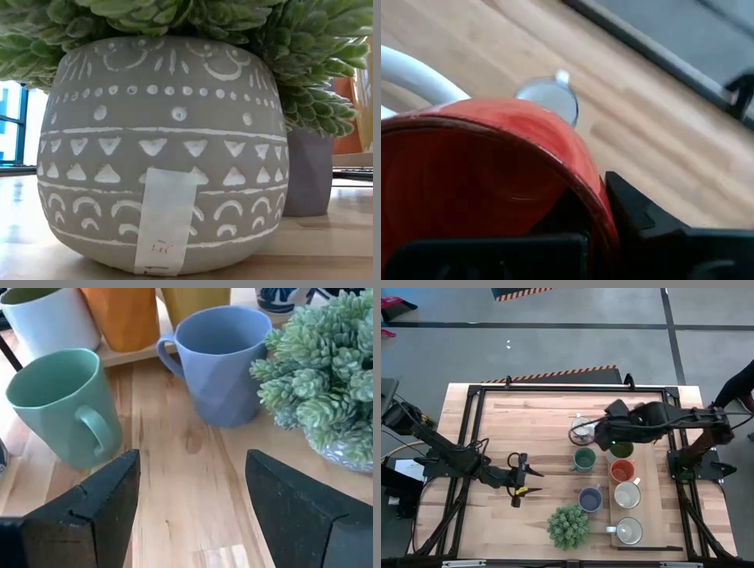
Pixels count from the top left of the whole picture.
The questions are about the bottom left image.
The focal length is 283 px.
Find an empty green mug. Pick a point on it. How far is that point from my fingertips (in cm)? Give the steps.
Where the fingertips would meet: pixel (197, 463), depth: about 11.0 cm
Empty green mug: pixel (61, 404), depth: about 22.8 cm
Ahead = object depth - fingertip depth = 22.8 - 11.0 = 11.8 cm
Right of the fingertips: about -10.0 cm
Down from the fingertips: about -2.7 cm
Total distance = sqrt(ahead^2 + right^2 + down^2) = sqrt(11.8^2 + (-10.0)^2 + (-2.7)^2) = 15.7 cm
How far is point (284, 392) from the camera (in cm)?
20.4
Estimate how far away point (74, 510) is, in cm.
6.2
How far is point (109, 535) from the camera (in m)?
0.068
